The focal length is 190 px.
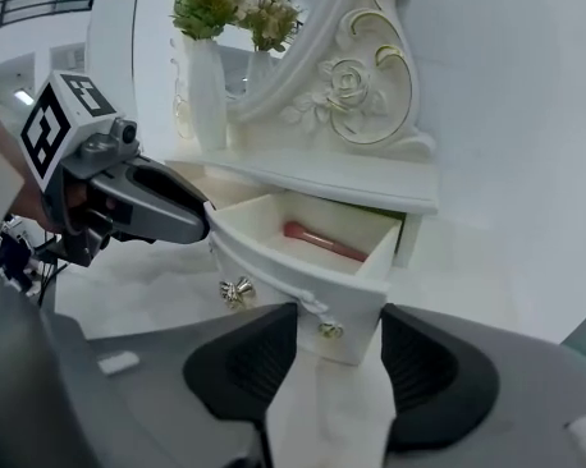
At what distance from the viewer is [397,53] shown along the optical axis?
146 millimetres

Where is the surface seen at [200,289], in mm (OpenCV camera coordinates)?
(-103, 62, 210)

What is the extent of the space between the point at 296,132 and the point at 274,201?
17.2 cm

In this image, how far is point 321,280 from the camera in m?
0.10

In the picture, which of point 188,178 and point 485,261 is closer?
point 485,261

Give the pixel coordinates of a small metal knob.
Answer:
[238,293]

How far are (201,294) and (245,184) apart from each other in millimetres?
283

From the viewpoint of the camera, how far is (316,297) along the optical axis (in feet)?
0.34

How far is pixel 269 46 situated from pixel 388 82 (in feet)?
1.06

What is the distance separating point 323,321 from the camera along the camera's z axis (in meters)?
0.11

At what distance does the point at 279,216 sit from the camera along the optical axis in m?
0.21

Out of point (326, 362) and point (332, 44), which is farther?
point (332, 44)

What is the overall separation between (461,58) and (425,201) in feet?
0.69

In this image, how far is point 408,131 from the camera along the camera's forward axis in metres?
0.19

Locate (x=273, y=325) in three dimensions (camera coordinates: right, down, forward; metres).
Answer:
(-0.010, 0.040, 0.084)

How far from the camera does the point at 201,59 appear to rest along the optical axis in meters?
0.26

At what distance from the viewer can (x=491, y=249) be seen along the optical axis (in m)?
0.18

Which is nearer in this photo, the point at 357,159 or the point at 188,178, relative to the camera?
the point at 357,159
